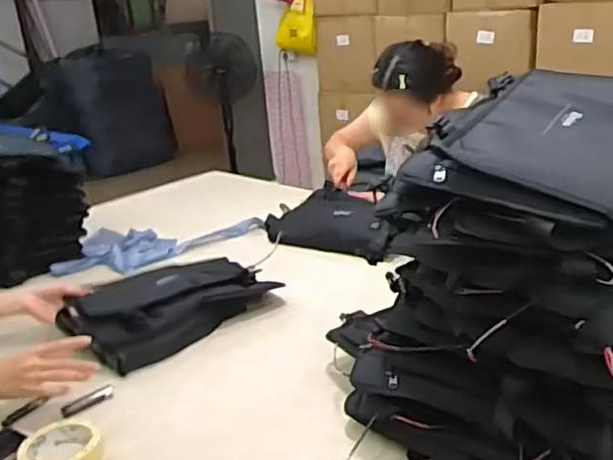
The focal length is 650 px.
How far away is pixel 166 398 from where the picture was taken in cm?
92.8

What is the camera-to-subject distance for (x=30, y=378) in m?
0.930

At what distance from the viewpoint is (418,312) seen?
0.841 metres

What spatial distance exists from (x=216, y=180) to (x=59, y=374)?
1.068 m

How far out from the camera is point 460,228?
2.335 ft

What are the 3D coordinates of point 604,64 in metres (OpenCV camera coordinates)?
(1.115, -0.619, 2.378)

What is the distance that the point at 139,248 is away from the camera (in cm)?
148.0

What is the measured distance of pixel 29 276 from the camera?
134.8cm

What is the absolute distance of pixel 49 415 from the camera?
0.970 meters

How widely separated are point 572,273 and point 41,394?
72.8 cm

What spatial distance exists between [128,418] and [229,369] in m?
0.157

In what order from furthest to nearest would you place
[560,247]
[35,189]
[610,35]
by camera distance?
[610,35]
[35,189]
[560,247]

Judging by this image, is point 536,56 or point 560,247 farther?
point 536,56

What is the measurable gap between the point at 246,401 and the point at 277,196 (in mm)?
1153

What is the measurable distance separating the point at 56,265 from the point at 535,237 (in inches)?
40.97

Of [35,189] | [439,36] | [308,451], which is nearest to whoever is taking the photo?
[308,451]

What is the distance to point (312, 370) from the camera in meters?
1.003

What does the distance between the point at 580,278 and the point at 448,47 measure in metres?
1.061

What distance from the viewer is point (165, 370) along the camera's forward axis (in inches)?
40.96

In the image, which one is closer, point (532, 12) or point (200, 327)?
point (200, 327)

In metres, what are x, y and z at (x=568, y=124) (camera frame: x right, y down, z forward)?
(0.304, -0.123, 0.744)

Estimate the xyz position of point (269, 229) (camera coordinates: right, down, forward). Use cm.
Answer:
(-8.4, -0.1, 151.4)

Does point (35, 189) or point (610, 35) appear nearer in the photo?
point (35, 189)
